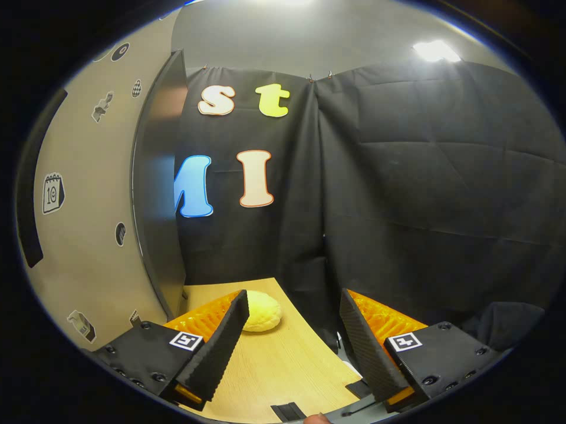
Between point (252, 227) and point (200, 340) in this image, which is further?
point (252, 227)

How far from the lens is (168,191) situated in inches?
20.92

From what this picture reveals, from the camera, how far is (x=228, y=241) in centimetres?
87.5

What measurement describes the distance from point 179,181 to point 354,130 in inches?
34.34

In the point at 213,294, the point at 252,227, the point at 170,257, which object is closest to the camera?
the point at 170,257

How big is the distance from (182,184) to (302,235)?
2.153 feet

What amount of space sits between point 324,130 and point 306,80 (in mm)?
559

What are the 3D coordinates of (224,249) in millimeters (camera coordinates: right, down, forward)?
(-285, 204, 870)

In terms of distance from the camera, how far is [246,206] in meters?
0.905

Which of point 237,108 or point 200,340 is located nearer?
point 200,340

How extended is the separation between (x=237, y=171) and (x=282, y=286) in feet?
2.450

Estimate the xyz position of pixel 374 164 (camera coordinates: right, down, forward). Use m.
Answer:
(0.407, -0.245, 0.748)

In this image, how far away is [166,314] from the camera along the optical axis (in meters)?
0.332

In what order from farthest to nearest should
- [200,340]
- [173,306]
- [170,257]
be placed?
[170,257]
[173,306]
[200,340]

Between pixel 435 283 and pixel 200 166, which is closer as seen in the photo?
pixel 435 283

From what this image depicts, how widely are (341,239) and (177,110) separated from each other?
969 mm

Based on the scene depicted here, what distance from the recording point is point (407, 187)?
0.637m

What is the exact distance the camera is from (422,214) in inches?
23.33

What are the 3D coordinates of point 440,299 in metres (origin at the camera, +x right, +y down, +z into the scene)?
(0.644, 0.412, 0.494)

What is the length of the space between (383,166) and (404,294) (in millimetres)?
654

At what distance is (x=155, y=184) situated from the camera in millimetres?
404

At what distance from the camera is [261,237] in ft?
3.099

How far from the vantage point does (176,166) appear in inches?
28.99
